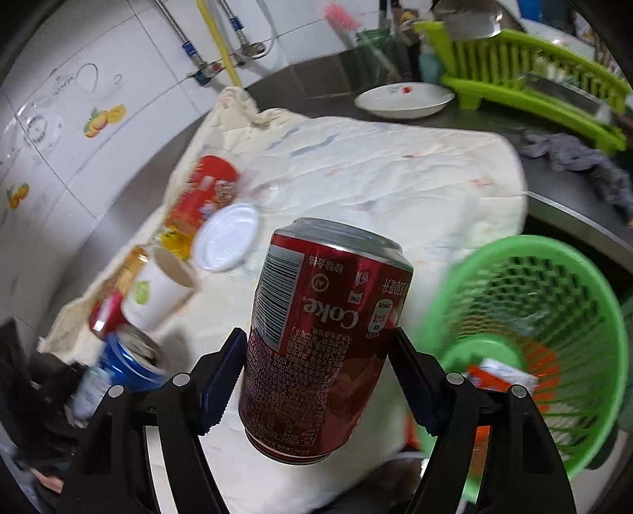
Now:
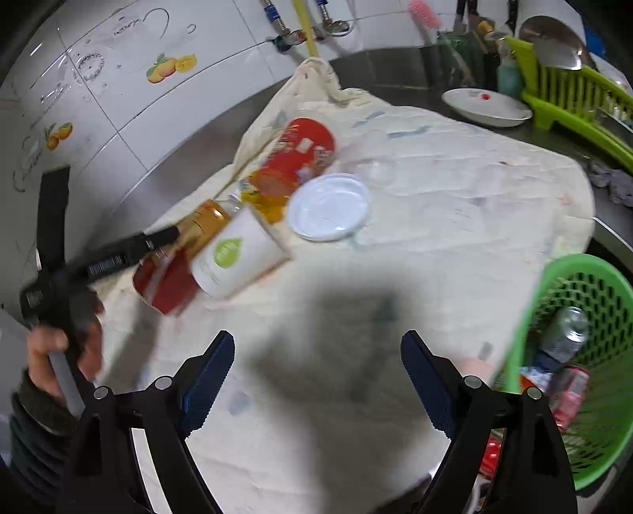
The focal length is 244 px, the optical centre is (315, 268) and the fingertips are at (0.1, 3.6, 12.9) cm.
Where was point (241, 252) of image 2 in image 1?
[150, 292]
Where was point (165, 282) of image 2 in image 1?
[109, 320]
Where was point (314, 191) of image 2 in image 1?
[215, 225]
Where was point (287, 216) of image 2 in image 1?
[194, 253]
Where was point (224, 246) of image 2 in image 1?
[139, 288]
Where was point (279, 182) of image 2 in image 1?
[186, 221]
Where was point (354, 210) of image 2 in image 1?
[248, 238]
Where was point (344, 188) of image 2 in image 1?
[242, 217]
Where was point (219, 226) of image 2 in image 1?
[139, 270]
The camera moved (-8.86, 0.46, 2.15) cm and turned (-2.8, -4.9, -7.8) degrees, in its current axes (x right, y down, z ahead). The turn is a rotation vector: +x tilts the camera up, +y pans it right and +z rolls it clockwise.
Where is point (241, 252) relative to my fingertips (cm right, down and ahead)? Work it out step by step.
In image 1: (150, 292)
Lens distortion: too large to triangulate
Depth by eye ≈ 20.1 cm
Right of the camera ≈ -6.3 cm
Down from the camera ≈ -1.4 cm
Offset = (right, down, depth) − fingertips = (-6.3, -1.4, 20.1) − (0.1, 3.6, 12.9) = (-6.4, -5.0, 7.2) cm
Is that point where the fingertips would close? no
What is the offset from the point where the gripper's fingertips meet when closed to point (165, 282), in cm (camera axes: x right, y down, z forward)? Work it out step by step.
In image 1: (109, 320)
Lens distortion: too large to triangulate
Depth by eye ≈ 22.5 cm
Right of the camera ≈ -16.0 cm
Down from the camera ≈ 1.4 cm
Offset = (right, down, depth) − fingertips = (-16.0, 1.4, 22.5) − (0.1, 3.6, 12.9) = (-16.1, -2.2, 9.6) cm
Is that point where the fingertips would close? no
